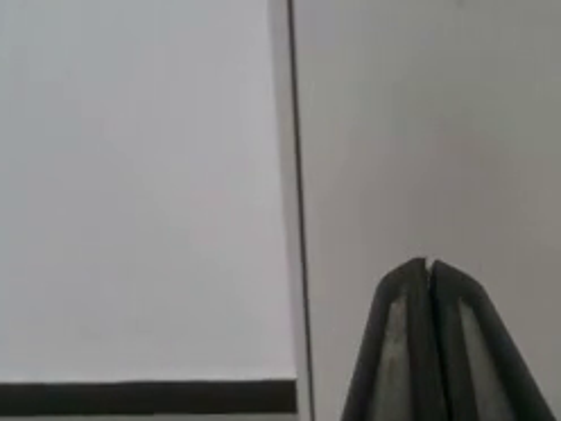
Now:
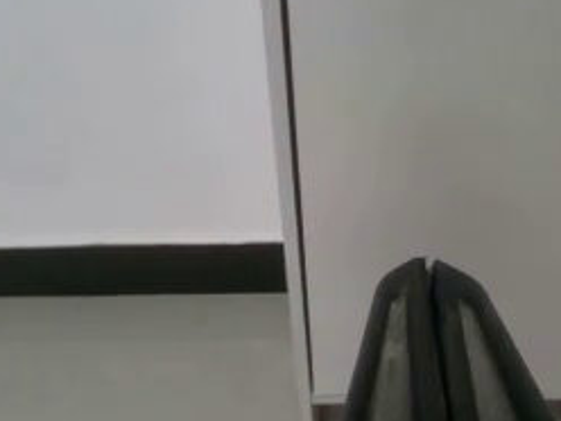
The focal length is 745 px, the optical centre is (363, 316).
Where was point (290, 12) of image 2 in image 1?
[317, 358]
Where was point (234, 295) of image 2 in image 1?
[253, 416]
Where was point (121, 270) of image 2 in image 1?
[162, 398]
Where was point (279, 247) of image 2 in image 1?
[291, 382]
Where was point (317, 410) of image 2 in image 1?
out of view
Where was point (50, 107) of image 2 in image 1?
[114, 291]
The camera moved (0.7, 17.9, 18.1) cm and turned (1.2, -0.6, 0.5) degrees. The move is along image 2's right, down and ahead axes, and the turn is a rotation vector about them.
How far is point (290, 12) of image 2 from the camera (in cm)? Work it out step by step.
Same point in image 1: (317, 358)
Lens distortion: small
Without the rotation = (317, 358) rotated by (-1.2, 0.6, -0.5) degrees = (325, 374)
Shift in y = 374 - 12 = 362 px
Pixels from centre = 374 - 316 = 58 px
Depth = (focal length * move down - pixels from centre * move ahead) / shift = (745 * 17.9 - 58 * 18.1) / 362 = (13335.5 - 1049.8) / 362 = 12285.7 / 362 = 33.9 cm
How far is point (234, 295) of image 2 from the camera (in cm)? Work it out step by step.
Same point in image 1: (253, 416)
Lens distortion: small
Without the rotation = (253, 416) rotated by (-1.2, 0.6, -0.5) degrees = (262, 433)
Shift in y = 433 - 295 = 138 px
Pixels from centre = 433 - 316 = 117 px
Depth = (focal length * move down - pixels from centre * move ahead) / shift = (745 * 17.9 - 117 * 18.1) / 138 = (13335.5 - 2117.7) / 138 = 11217.8 / 138 = 81.3 cm
